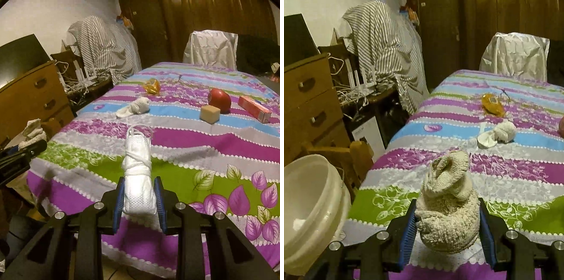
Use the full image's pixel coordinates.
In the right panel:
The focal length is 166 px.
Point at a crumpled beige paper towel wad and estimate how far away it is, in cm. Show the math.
Position in the image: (446, 201)
Edges: (414, 212), (478, 196)
Size in pixels = √((478 - 414)² + (212 - 196)²) = 66 px
True size ≈ 4.2 cm
Depth = focal length × true size / size in pixels = 166 × 4.2 / 66 = 10.6 cm
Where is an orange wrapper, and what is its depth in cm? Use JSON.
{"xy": [492, 104], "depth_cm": 45.7}
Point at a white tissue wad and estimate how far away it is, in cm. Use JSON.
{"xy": [497, 134], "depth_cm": 33.7}
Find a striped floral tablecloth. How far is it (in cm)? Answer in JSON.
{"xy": [527, 174], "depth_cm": 25.7}
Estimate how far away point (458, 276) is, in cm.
14.0
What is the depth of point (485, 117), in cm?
44.7
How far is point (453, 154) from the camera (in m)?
0.100
